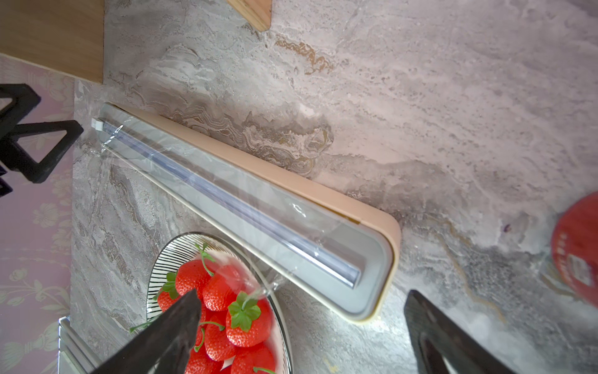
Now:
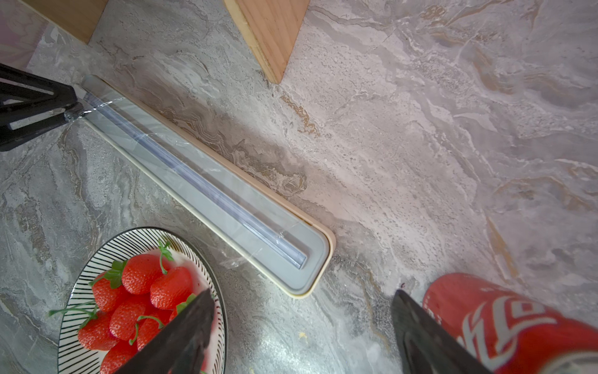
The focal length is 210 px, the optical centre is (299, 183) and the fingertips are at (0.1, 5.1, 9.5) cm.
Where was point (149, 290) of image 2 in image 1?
[201, 294]
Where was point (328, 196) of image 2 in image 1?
[364, 140]
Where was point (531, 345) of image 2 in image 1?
out of view
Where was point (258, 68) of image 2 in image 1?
[243, 23]
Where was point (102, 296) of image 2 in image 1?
[166, 308]
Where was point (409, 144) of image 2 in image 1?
[469, 18]
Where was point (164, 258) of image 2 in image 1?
[208, 261]
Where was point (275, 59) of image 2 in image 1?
[257, 0]
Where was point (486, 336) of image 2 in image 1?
out of view
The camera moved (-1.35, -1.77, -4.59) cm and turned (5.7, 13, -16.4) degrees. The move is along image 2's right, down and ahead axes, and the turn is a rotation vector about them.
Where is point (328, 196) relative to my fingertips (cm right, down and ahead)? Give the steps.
Same point in image 1: (364, 140)
Lens distortion: small, but non-square pixels can throw off triangulation
Depth by eye ≈ 22.6 cm
Right of the camera = (x - centre x) × depth / focal length = (328 - 299) × 22.6 / 210 = 3.1 cm
Down from the camera = (y - centre y) × depth / focal length = (196 - 183) × 22.6 / 210 = 1.4 cm
Offset = (right, down, depth) - fingertips = (3.1, 1.4, 22.6) - (0.1, 5.1, 9.5) = (3.0, -3.7, 13.1) cm
Would the fingertips close on that exact spot? no
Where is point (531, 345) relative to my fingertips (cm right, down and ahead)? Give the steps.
Same point in image 1: out of view, so can't triangulate
Depth by eye ≈ 8.7 cm
Right of the camera ≈ 9.7 cm
Down from the camera ≈ 6.3 cm
Offset = (right, down, depth) - fingertips = (9.7, 6.3, 8.7) - (0.1, 5.1, 9.5) = (9.6, 1.2, -0.8) cm
Would the fingertips close on that exact spot? no
